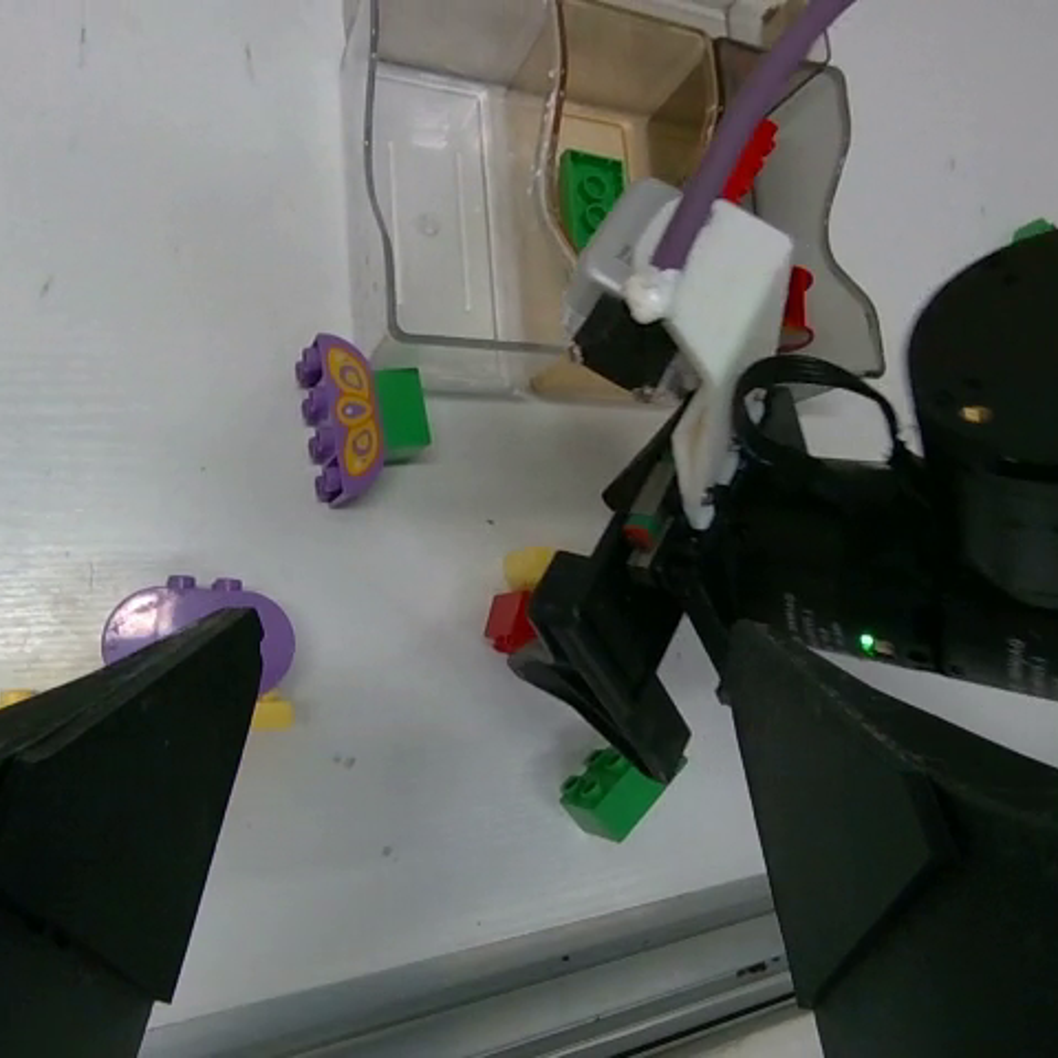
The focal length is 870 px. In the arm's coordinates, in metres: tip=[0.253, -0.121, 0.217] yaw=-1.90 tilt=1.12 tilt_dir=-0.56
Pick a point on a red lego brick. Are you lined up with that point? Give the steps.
Red lego brick: pixel (508, 627)
Spot straight below the gripper: (293, 667)
Error right in the image ≈ 0.087 m
Error up in the image ≈ 0.019 m
Image right, in the arm's axes = (cos(yaw), sin(yaw)) = (cos(-1.90), sin(-1.90)) = (-0.323, -0.946)
Image up, in the arm's axes = (-sin(yaw), cos(yaw)) = (0.946, -0.323)
Move = error right × image right + error up × image up = 0.087 × (-0.323, -0.946) + 0.019 × (0.946, -0.323) = (-0.010, -0.088) m
Target = tip + move = (0.253, -0.121) + (-0.010, -0.088) = (0.243, -0.209) m
Length of the move = √((-0.010)² + (-0.088)²) = 0.089 m
Lined up (within 0.02 m)? 0.089 ≥ 0.02, so no
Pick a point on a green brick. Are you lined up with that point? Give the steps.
Green brick: pixel (591, 177)
Spot straight below the gripper: (293, 667)
Error right in the image ≈ 0.128 m
Error up in the image ≈ 0.238 m
Image right, in the arm's axes = (cos(yaw), sin(yaw)) = (cos(-1.90), sin(-1.90)) = (-0.323, -0.946)
Image up, in the arm's axes = (-sin(yaw), cos(yaw)) = (0.946, -0.323)
Move = error right × image right + error up × image up = 0.128 × (-0.323, -0.946) + 0.238 × (0.946, -0.323) = (0.184, -0.198) m
Target = tip + move = (0.253, -0.121) + (0.184, -0.198) = (0.437, -0.319) m
Length of the move = √(0.184² + (-0.198)²) = 0.270 m
Lined up (within 0.02 m)? 0.270 ≥ 0.02, so no
